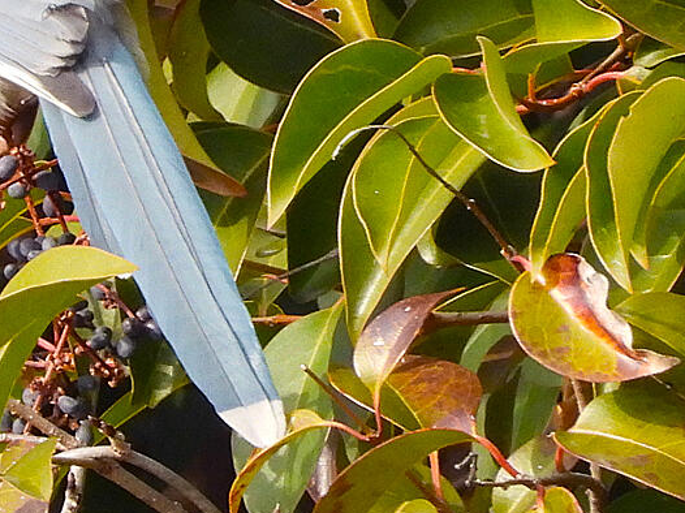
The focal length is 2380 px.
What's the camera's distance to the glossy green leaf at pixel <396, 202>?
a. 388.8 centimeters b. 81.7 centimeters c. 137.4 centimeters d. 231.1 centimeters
b. 81.7 centimeters
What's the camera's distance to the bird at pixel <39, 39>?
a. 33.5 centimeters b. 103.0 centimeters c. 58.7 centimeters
b. 103.0 centimeters
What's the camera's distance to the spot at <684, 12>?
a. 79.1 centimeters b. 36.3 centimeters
a. 79.1 centimeters
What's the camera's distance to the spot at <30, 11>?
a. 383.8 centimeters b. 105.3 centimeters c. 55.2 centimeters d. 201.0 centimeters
b. 105.3 centimeters
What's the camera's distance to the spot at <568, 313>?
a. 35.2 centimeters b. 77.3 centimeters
b. 77.3 centimeters
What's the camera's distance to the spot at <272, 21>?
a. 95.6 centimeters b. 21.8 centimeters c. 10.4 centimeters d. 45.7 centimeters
a. 95.6 centimeters
